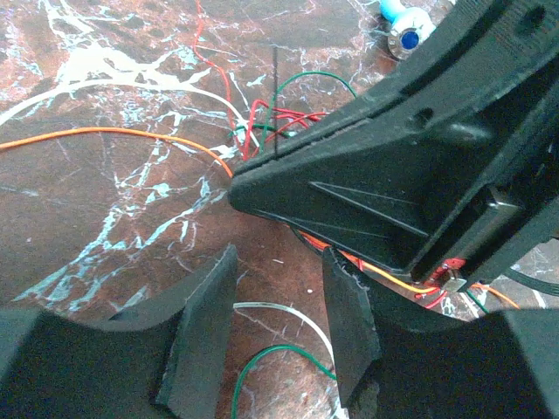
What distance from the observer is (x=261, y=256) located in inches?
7.22

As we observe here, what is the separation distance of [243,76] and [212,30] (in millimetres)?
47

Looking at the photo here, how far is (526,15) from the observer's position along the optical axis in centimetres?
8.4

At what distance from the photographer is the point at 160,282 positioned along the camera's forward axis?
16.0cm

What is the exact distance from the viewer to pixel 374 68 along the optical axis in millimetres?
307

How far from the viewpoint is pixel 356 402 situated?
0.085 meters

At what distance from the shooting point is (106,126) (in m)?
0.187

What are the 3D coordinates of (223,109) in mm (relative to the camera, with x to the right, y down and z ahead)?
(-37, -66, 222)

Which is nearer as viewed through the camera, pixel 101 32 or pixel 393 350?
pixel 393 350

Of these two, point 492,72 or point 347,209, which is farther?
point 347,209

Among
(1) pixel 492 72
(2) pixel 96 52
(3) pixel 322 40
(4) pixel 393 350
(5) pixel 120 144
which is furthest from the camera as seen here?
(3) pixel 322 40

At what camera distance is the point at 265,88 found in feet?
0.804

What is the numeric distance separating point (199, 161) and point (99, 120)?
58 millimetres

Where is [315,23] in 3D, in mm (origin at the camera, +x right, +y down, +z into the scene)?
(32, -171, 309)

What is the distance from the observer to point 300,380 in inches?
6.33

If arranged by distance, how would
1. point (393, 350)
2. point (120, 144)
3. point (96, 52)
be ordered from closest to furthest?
point (393, 350) < point (120, 144) < point (96, 52)

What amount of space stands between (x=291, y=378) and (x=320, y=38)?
271 millimetres

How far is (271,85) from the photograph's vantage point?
0.248 m

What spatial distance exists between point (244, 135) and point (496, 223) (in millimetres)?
152

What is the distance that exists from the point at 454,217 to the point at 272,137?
14.1 cm

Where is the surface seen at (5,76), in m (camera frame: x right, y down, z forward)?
(-0.146, -0.071, 0.180)

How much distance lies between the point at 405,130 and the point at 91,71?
0.618ft

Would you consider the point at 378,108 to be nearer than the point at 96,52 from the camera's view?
Yes
